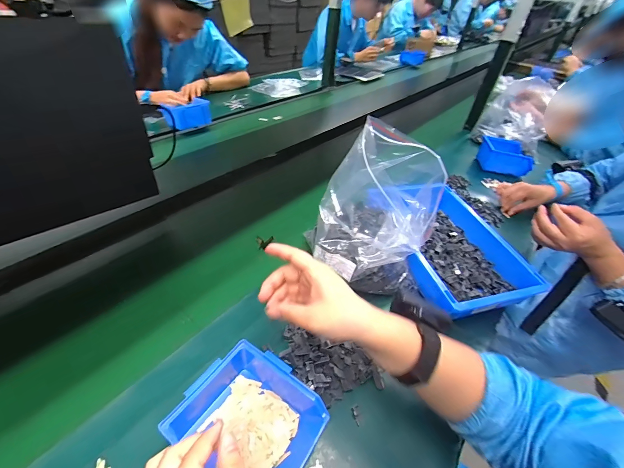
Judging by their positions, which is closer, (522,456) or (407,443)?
(522,456)

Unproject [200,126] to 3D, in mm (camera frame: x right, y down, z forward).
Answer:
(-379, -367, 1023)

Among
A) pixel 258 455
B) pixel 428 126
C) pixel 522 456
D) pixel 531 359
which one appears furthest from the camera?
pixel 428 126

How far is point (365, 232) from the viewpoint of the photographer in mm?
507

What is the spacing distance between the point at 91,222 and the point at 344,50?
1.935 m

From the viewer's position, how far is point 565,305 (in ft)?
2.230

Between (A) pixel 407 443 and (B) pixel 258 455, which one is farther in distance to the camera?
(A) pixel 407 443

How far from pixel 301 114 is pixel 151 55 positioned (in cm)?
61.0

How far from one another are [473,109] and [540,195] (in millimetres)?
527

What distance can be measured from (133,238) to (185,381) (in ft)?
1.150

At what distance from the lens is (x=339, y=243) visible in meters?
0.463

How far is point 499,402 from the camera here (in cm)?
30.1

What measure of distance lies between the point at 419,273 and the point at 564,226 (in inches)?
10.49

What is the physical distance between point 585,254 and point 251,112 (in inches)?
42.28

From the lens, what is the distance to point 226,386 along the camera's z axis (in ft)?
1.266

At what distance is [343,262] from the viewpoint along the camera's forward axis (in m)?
0.462

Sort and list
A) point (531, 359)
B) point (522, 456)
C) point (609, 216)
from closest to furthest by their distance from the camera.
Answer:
point (522, 456) < point (609, 216) < point (531, 359)

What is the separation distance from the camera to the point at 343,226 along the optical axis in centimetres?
46.1

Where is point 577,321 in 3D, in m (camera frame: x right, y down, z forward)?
(0.589, 0.194, 0.664)

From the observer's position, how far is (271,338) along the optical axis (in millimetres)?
432

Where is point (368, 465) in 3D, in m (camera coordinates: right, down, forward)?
(0.065, 0.265, 0.342)

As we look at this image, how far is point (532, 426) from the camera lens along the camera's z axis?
28.9cm

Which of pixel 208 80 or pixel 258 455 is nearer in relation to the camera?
pixel 258 455
